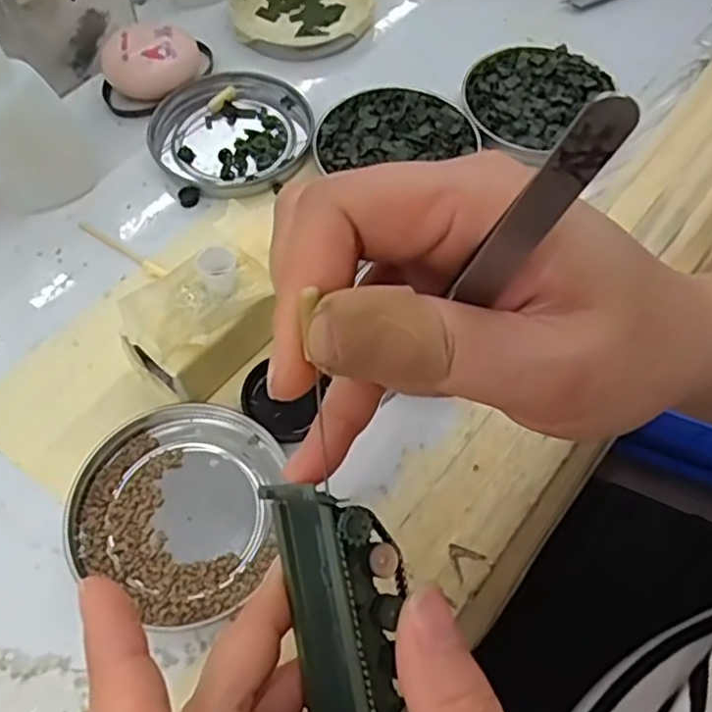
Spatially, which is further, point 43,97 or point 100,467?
point 43,97

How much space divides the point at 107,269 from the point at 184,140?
8.2 centimetres

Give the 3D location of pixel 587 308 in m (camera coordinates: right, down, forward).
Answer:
(0.053, -0.011, 0.158)

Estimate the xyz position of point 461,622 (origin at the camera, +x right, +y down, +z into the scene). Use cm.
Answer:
(3.6, 9.0, 23.9)

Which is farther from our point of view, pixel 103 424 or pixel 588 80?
pixel 588 80

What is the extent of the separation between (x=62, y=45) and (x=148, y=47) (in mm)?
47

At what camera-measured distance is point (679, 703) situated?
312 mm

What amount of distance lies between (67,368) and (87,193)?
93mm

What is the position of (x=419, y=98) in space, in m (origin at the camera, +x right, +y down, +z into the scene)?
(0.032, -0.131, 0.352)

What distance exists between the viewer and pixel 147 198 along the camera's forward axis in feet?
1.079

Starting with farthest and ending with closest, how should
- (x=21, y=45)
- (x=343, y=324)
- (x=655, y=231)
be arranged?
(x=21, y=45) > (x=655, y=231) > (x=343, y=324)

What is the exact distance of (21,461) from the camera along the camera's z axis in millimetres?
267

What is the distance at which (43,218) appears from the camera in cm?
32.5

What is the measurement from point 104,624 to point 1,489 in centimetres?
12.5

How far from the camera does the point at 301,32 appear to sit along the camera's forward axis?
39.0cm

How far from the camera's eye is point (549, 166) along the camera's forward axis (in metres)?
0.128

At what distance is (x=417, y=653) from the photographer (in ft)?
0.526

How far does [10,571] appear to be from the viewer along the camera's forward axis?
248 mm

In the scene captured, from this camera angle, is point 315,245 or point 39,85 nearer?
point 315,245

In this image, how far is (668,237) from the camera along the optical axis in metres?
0.313

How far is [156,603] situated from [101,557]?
2.6 centimetres

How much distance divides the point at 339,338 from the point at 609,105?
65mm

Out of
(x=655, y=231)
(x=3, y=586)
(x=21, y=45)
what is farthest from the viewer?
(x=21, y=45)
